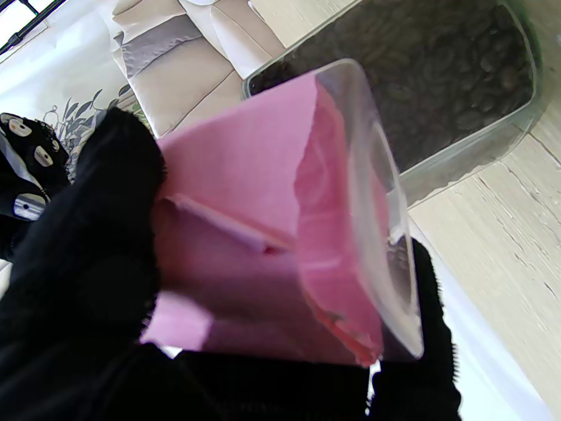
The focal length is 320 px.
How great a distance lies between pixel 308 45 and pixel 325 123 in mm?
113

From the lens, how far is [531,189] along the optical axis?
0.216 meters

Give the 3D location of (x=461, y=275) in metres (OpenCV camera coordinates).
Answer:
(0.233, 0.085, 0.438)

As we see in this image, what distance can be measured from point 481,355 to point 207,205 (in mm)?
501

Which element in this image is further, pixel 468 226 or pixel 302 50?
pixel 468 226

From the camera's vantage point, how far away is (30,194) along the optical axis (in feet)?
0.499

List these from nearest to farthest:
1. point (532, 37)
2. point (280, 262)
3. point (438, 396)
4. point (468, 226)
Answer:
1. point (280, 262)
2. point (438, 396)
3. point (532, 37)
4. point (468, 226)

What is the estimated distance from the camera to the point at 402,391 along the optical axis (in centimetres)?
9.6

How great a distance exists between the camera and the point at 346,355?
0.256 feet

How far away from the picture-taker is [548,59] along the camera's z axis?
154 mm

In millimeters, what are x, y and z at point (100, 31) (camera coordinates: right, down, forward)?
(-515, -512, 869)

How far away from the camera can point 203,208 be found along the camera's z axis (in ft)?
0.241

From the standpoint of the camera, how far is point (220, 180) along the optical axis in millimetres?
76

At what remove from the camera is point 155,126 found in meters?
0.622

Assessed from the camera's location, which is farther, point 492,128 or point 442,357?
point 492,128

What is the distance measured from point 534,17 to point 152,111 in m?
0.628

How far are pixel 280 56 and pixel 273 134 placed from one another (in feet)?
0.372

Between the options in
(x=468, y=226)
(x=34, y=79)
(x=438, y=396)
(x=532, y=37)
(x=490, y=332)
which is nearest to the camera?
(x=438, y=396)

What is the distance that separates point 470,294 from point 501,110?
1.191ft

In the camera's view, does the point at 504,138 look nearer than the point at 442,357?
No

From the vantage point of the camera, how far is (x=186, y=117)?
24.40 inches

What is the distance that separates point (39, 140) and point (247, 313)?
7.60 inches

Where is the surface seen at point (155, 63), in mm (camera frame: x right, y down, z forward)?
(-285, -332, 700)
